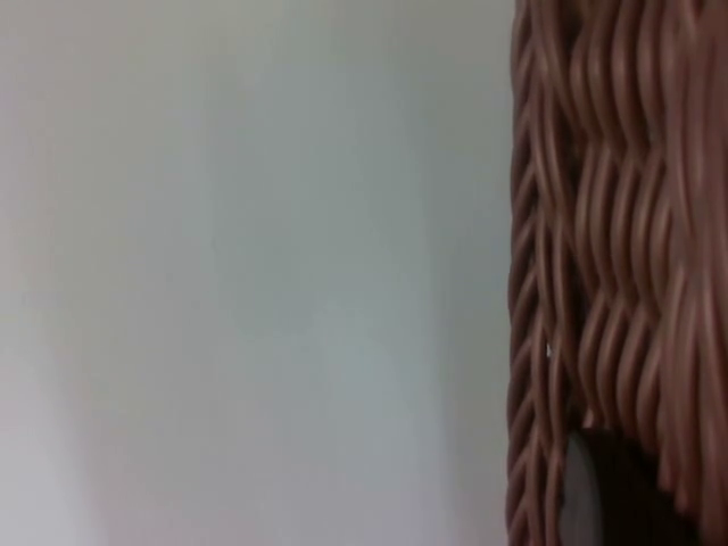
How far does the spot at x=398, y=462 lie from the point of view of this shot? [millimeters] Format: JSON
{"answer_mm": 280}
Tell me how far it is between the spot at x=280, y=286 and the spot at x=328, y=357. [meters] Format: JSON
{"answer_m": 0.034}
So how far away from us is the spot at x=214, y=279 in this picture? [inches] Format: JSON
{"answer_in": 9.6}
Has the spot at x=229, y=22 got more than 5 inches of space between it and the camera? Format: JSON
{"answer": true}
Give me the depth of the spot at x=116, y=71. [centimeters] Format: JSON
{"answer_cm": 22.9}
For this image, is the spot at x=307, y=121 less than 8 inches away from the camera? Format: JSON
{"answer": false}
